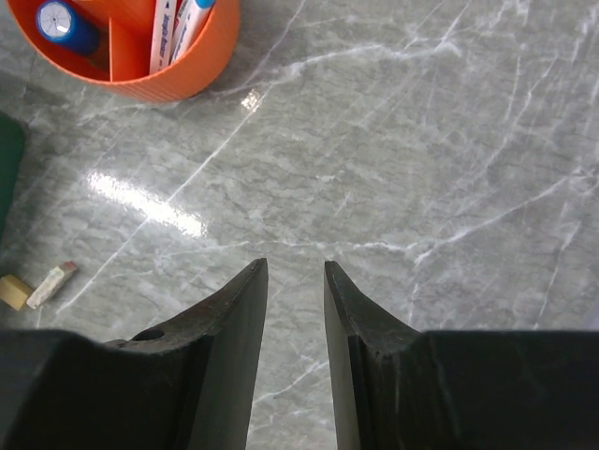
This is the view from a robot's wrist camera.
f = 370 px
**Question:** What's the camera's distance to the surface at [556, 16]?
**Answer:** 12.6 in

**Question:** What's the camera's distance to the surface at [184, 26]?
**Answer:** 10.0 in

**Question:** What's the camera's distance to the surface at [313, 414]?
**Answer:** 15.8 in

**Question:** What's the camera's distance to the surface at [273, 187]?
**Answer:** 14.1 in

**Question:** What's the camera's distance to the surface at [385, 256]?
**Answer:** 14.4 in

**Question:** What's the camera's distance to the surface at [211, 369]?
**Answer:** 2.9 in

